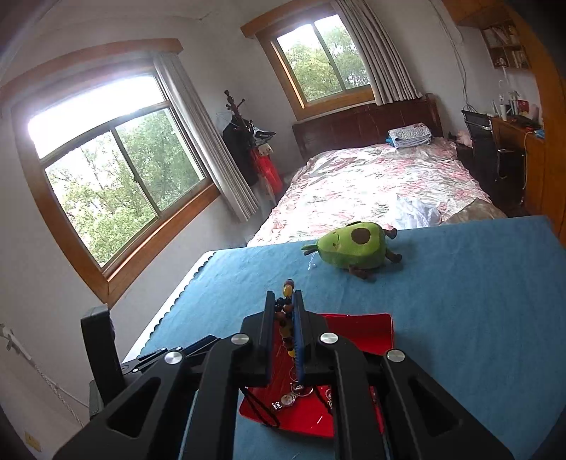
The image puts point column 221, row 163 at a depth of 192.1 cm.
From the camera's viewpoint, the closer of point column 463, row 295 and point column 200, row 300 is point column 463, row 295.
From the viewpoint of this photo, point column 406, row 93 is 167.6 cm away.
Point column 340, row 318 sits 39.1 cm from the camera.
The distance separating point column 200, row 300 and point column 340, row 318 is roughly 53.6 cm.
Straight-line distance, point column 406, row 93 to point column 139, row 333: 332.0 cm.
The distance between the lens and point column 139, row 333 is 119.6 cm.
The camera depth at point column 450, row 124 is 169.5 cm.
